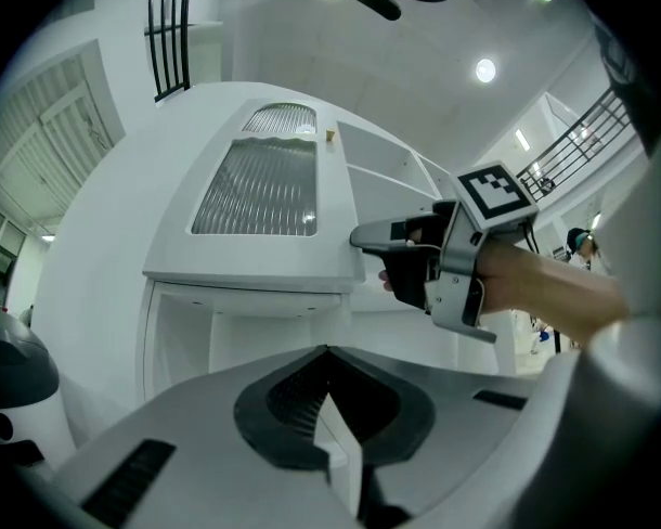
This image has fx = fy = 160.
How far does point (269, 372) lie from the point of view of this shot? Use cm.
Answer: ~6.6 cm
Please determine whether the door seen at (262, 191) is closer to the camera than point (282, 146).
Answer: Yes
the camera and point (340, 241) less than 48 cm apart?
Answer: Yes
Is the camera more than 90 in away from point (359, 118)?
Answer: No
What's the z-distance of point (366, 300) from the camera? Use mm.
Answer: ~336 mm
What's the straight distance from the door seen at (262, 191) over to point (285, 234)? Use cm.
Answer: ~9.6 cm
